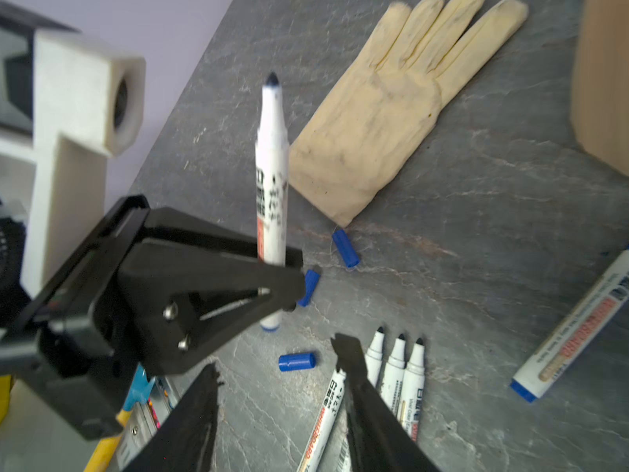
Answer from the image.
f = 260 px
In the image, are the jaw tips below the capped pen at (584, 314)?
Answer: Yes.
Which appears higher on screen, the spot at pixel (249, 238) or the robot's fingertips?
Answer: In the 2D image, the spot at pixel (249, 238) appears higher than the robot's fingertips.
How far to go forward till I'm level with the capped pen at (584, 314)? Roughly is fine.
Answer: 5 centimeters in the pointing direction.
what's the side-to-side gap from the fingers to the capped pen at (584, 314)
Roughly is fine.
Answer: Looks like 18 centimeters to the right.
